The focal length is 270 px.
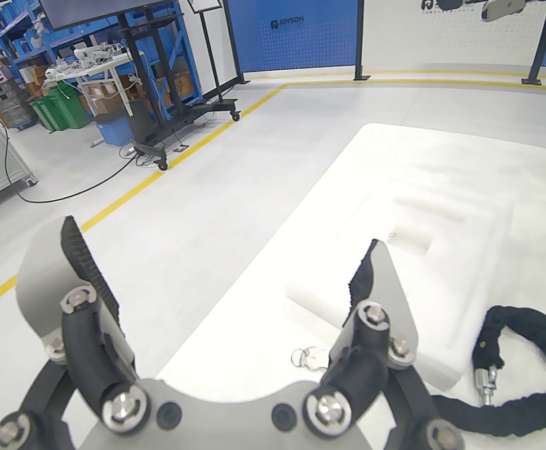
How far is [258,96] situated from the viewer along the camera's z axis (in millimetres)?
3165

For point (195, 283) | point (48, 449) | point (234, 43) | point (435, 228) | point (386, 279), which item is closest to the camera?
point (48, 449)

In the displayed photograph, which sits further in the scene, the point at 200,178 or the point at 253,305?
the point at 200,178

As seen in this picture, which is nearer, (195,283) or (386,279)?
(386,279)

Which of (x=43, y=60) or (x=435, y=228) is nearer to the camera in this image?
(x=435, y=228)

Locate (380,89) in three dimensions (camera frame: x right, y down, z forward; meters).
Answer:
(1.020, -1.302, 2.718)

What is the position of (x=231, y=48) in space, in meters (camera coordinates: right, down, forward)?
(-0.538, -2.352, 3.483)

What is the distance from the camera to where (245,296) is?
1.260 ft

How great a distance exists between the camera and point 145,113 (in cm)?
204.6

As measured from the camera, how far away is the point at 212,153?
84.86 inches

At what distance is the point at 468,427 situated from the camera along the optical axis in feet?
0.833

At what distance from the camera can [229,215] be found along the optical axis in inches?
59.12

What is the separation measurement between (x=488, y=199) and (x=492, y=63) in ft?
9.631

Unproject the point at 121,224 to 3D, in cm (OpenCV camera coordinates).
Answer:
(-93.7, -0.2, 155.7)

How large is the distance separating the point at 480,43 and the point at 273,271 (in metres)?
3.154

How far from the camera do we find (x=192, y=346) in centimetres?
33.2

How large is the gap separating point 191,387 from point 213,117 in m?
2.932

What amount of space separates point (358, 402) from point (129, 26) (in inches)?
100.80

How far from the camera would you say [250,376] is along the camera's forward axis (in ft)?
0.994

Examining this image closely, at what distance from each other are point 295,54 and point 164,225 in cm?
277.7

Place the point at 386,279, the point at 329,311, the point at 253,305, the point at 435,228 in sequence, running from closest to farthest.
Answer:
the point at 386,279, the point at 329,311, the point at 253,305, the point at 435,228

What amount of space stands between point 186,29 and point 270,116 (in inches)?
57.51

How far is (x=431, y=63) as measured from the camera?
2.708 m
